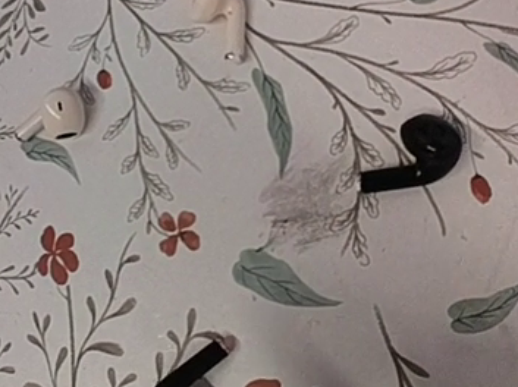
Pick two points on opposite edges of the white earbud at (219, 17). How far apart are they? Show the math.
Real size ≈ 1.7 cm
Edge pixels: (192, 16), (245, 18)
Apparent size = √((245 - 192)² + (18 - 16)²) = 53 px
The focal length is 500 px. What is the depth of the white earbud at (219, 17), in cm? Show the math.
Depth = focal length × real size / apparent size = 500 × 1.7 / 53 = 16.0 cm
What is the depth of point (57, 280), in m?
0.163
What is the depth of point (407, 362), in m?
0.124
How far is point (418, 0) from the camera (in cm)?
14.4
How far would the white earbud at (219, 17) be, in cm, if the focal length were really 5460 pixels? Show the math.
Depth = focal length × real size / apparent size = 5460 × 1.7 / 53 = 175.1 cm
